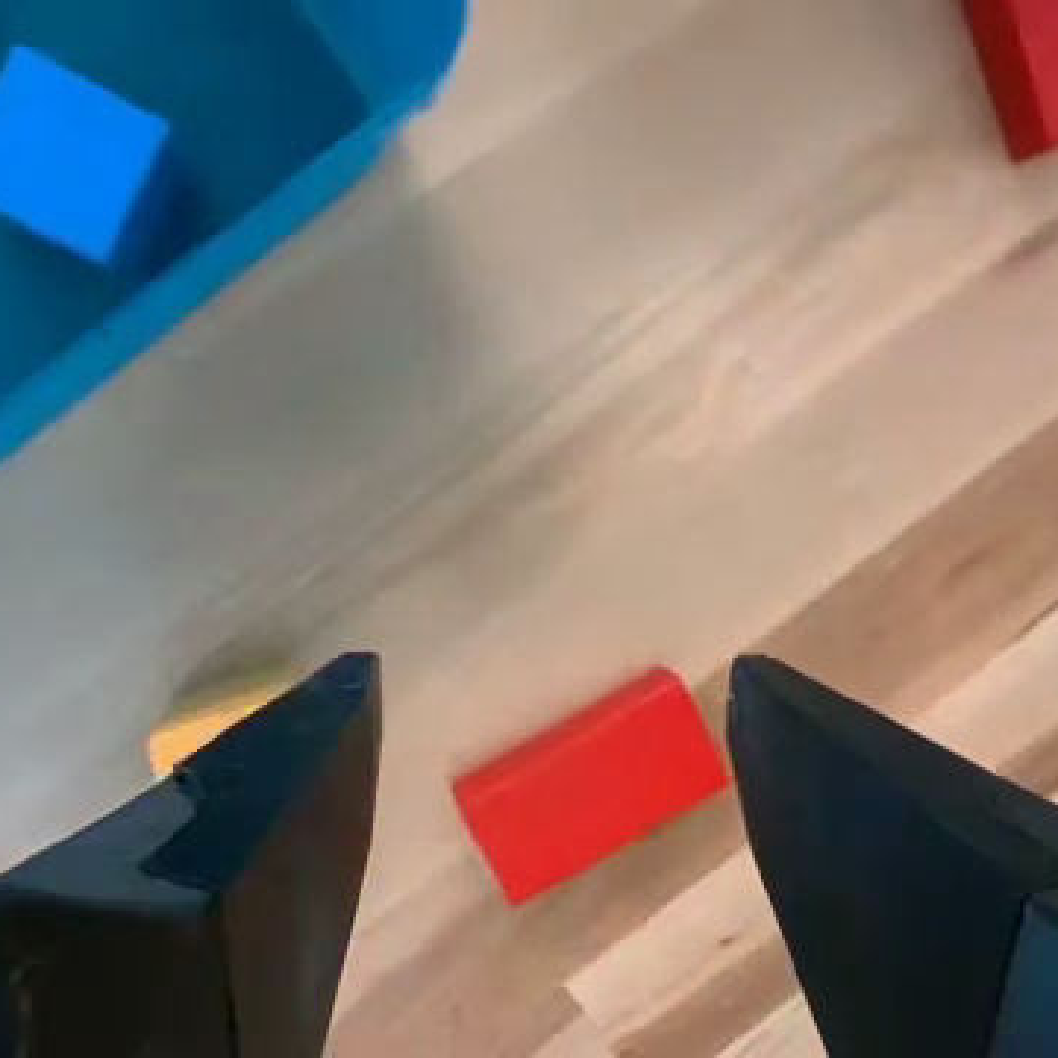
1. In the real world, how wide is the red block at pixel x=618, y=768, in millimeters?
32 millimeters
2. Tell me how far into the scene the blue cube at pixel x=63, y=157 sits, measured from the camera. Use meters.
The depth is 0.174 meters.
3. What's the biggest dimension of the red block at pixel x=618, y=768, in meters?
0.060 meters or so.
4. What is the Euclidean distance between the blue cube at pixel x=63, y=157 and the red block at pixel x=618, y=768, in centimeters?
It comes to 17.2 centimeters.
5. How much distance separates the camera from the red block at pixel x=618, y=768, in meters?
Looks like 0.222 meters.
